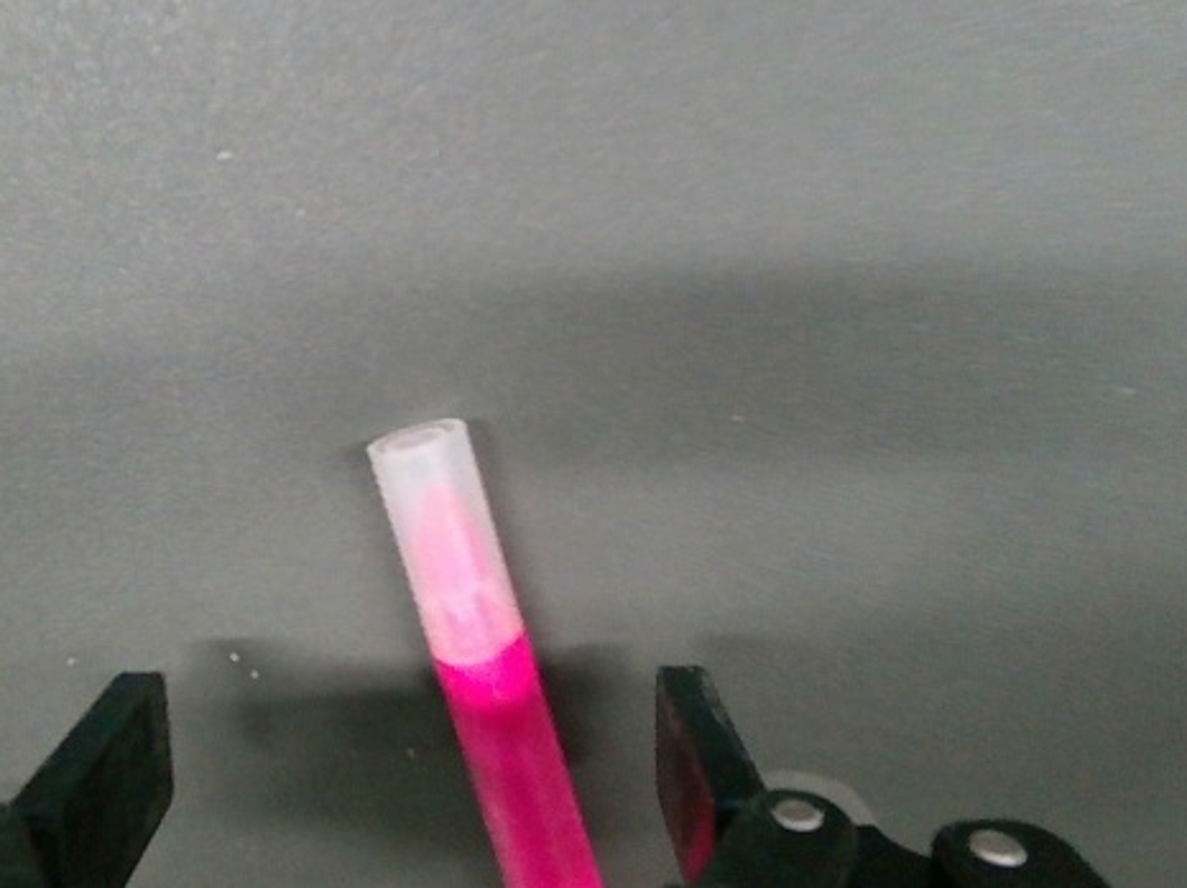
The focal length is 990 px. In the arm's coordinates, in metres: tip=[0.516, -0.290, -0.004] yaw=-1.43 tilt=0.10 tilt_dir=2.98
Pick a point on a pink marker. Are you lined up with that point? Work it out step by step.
Pink marker: pixel (488, 667)
Going straight down, the gripper lands at: (417, 737)
Gap right in the image ~ 0.013 m
Gap up in the image ~ 0.017 m
Image right, in the arm's axes = (cos(yaw), sin(yaw)) = (cos(-1.43), sin(-1.43)) = (0.140, -0.990)
Image up, in the arm's axes = (-sin(yaw), cos(yaw)) = (0.990, 0.140)
Move = gap right * image right + gap up * image up = 0.013 * (0.140, -0.990) + 0.017 * (0.990, 0.140) = (0.019, -0.010) m
New position = tip + move = (0.516, -0.290) + (0.019, -0.010) = (0.535, -0.300) m
Length of the move = sqrt(0.019**2 + (-0.010)**2) = 0.021 m
Lined up (within 0.02 m)? 0.021 >= 0.02, so no
